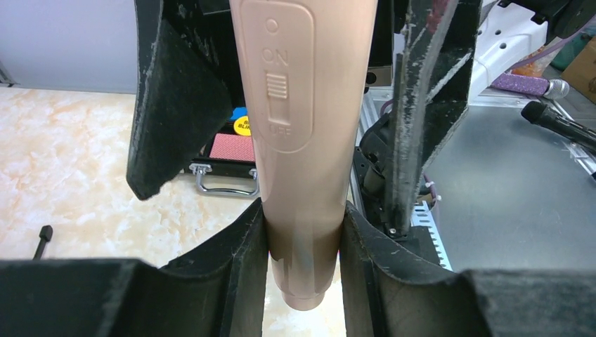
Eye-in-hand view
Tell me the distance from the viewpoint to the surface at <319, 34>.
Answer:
Maybe 6.8 cm.
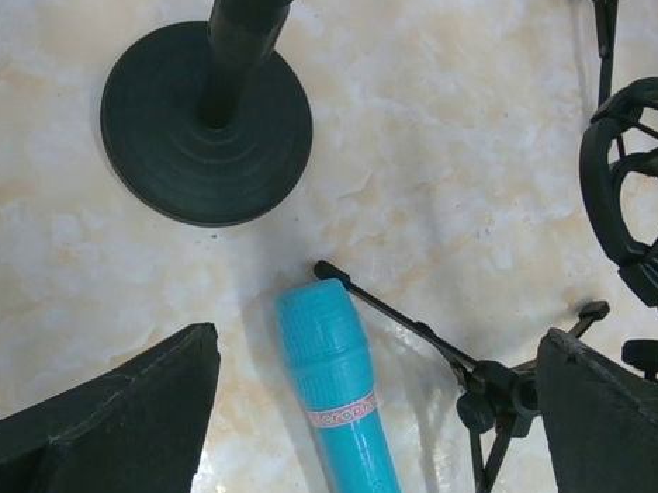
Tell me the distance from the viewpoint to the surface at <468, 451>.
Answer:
Maybe 35.9 cm.
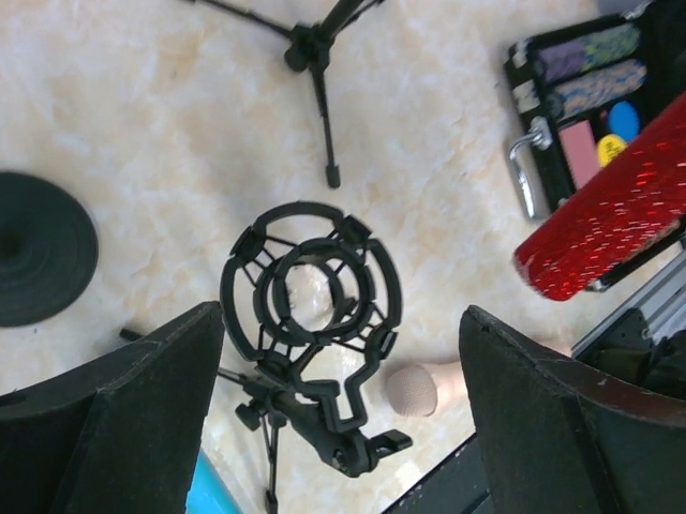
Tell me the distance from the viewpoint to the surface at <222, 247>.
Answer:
Maybe 38.9 cm.
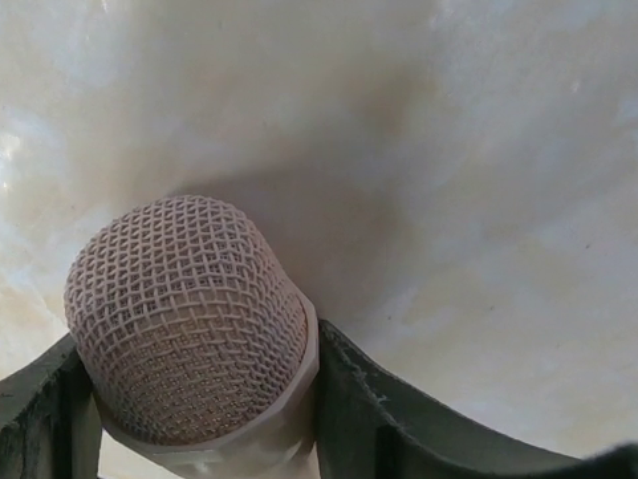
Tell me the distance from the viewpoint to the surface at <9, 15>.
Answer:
Maybe 10.0 cm.
